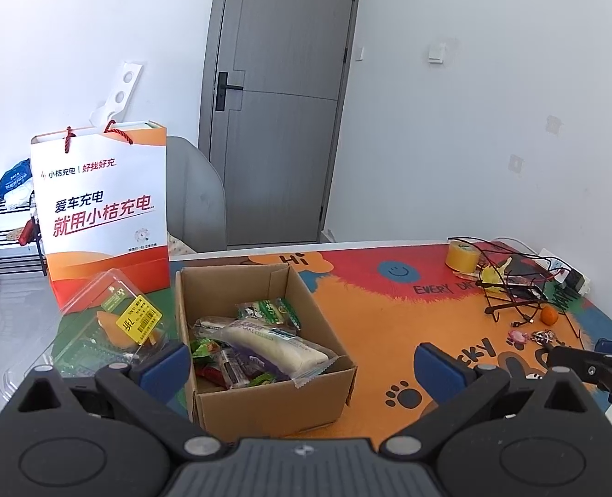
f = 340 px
From the camera, how far is the surface at column 92, row 194?
[a] 27.9 inches [b] 49.8 inches [c] 15.6 inches [d] 8.7 inches
[c]
What's the camera's distance to the surface at column 464, row 72?
[a] 43.6 inches [b] 63.2 inches
[a]
Where along the depth axis is the surface at column 312, row 25, counting from the camera?
[a] 40.1 inches [b] 68.2 inches [c] 23.5 inches
[b]
What's the camera depth reading for the surface at column 173, row 99?
[a] 65.6 inches [b] 107.4 inches
[a]
